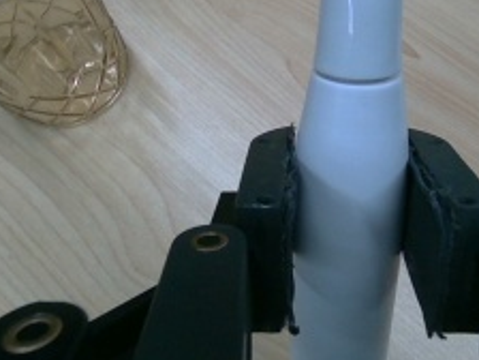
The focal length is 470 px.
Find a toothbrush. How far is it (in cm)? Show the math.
Pixel: (351, 138)
Endpoints: (298, 135), (407, 138)
Apparent size = √((407 - 298)² + (138 - 135)²) = 109 px
Real size ≈ 2.0 cm
Distance = focal length × real size / apparent size = 470 × 2.0 / 109 = 8.6 cm
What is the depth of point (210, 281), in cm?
6.2
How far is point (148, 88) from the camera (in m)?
0.260
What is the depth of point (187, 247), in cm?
6.9
